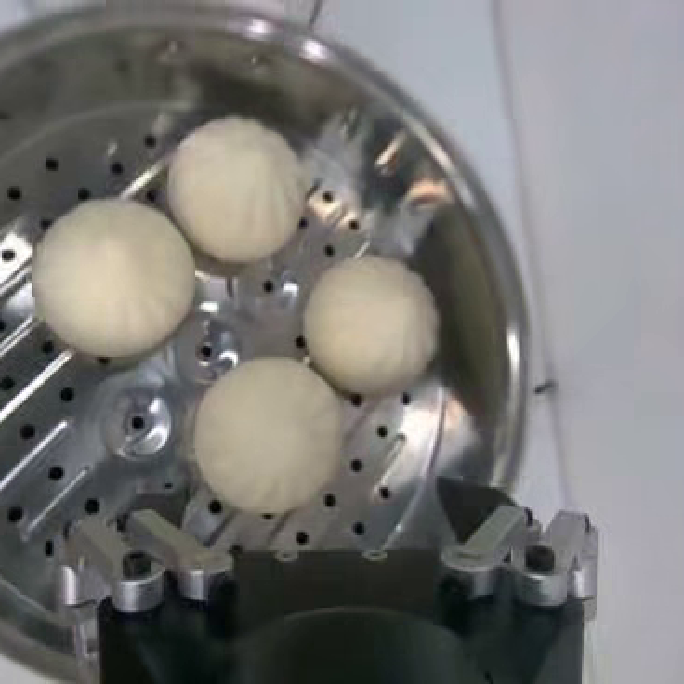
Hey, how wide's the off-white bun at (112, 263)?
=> 7.1 cm
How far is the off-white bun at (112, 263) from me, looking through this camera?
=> 26.8 cm
